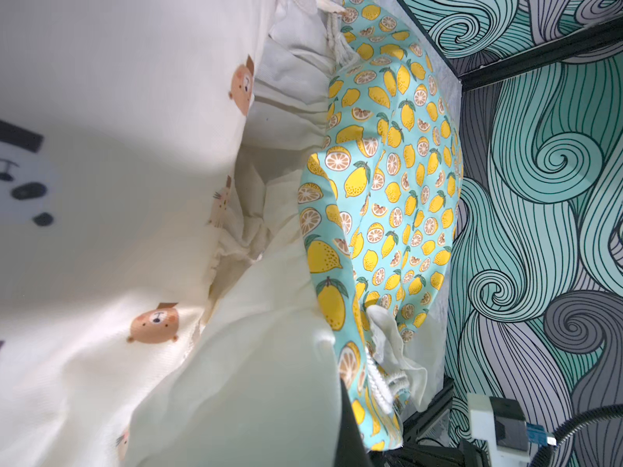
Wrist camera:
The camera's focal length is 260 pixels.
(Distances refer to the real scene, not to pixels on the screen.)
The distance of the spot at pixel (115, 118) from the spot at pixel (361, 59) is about 0.239 m.
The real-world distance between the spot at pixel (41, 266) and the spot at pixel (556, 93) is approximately 0.787 m.
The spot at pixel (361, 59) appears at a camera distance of 0.265 m.
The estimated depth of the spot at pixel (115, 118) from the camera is 0.107 m.
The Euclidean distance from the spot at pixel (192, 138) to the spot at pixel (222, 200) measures 0.037 m.
